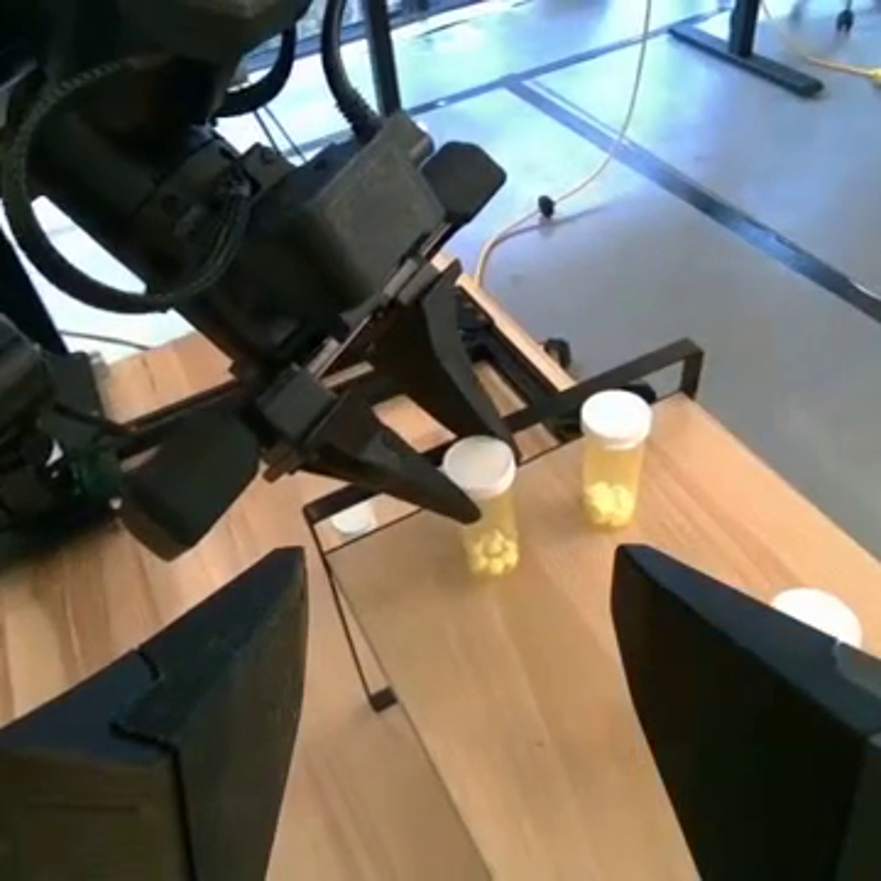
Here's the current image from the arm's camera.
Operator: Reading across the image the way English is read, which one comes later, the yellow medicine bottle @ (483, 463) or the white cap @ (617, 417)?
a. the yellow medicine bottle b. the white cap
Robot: b
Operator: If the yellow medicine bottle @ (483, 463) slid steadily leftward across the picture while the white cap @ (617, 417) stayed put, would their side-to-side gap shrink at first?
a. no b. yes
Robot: a
